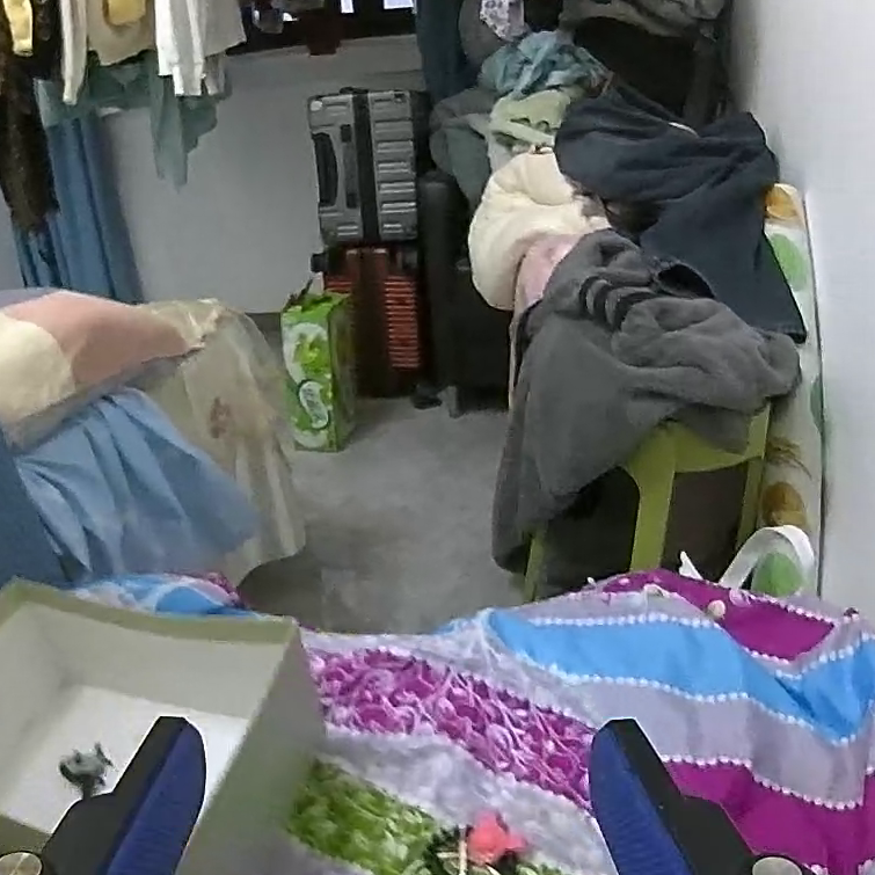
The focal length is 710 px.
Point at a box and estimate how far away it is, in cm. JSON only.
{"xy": [320, 322], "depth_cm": 154.4}
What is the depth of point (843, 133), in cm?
69.2
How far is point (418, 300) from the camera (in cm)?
175.0
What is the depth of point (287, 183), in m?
2.19
